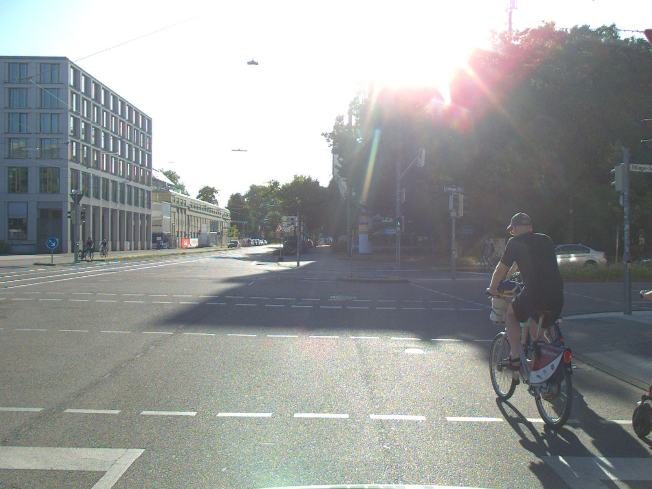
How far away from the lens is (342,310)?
15310mm

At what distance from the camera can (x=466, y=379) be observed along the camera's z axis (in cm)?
766

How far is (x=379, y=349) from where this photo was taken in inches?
389

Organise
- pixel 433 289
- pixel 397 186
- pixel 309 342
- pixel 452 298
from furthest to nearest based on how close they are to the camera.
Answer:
pixel 397 186, pixel 433 289, pixel 452 298, pixel 309 342

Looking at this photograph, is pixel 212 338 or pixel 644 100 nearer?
pixel 212 338

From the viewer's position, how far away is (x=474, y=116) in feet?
137

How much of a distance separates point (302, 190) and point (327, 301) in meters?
58.7

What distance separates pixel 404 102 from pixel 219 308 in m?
33.5

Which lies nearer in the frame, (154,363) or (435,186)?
(154,363)

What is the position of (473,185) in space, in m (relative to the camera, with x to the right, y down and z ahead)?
(9.65, -3.65, 42.69)

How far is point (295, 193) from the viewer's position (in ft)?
253

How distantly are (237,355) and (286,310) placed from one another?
19.2 ft

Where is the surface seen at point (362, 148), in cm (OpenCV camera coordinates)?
(268, -671, 4803)

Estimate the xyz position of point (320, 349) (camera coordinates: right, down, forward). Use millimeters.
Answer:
(-83, 1491, 9818)

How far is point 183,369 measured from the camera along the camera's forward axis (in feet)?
26.7

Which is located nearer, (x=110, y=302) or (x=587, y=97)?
(x=110, y=302)

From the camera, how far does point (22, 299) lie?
16468mm

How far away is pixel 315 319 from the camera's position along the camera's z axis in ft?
44.2

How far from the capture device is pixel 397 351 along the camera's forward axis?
970cm

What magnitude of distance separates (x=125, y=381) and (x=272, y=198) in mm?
72306

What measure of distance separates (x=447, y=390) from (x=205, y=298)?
11.4 metres

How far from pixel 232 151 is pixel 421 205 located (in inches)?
741

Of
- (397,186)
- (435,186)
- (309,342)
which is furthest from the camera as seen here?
(435,186)
